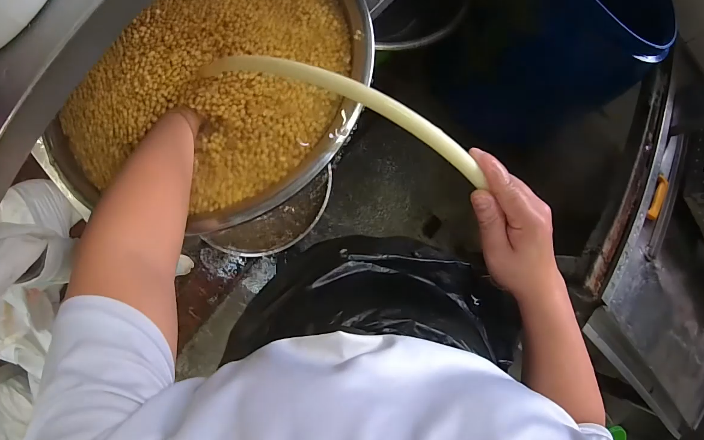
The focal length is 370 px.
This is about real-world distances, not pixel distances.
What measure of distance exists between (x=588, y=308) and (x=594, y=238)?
0.535 ft

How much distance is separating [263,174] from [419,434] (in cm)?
35.5

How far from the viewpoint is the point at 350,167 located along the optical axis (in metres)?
1.45

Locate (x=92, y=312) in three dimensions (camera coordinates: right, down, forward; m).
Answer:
(-0.168, 0.064, 0.195)

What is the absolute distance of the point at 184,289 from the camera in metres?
1.26

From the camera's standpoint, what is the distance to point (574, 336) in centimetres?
33.5

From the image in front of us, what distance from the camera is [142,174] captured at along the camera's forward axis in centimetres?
30.9

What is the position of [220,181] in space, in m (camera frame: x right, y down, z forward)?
(-0.166, -0.048, 0.445)

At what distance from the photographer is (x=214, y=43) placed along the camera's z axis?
429 millimetres

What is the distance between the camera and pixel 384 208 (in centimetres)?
145.0

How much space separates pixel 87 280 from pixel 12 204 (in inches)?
44.52

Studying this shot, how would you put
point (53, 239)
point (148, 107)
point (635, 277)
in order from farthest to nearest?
point (635, 277), point (148, 107), point (53, 239)

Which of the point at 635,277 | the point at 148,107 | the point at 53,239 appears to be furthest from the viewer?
the point at 635,277

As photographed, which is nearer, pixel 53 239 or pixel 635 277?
pixel 53 239

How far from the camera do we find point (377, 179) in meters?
1.45

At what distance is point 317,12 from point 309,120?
16.6 cm

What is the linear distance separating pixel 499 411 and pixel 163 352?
0.24 meters

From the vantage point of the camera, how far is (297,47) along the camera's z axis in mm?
457

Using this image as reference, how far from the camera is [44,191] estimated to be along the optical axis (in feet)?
3.32

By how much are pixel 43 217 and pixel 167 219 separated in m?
1.06

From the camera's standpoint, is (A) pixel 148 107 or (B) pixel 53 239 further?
(A) pixel 148 107

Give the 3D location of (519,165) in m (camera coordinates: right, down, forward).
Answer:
(0.609, -0.188, 1.227)
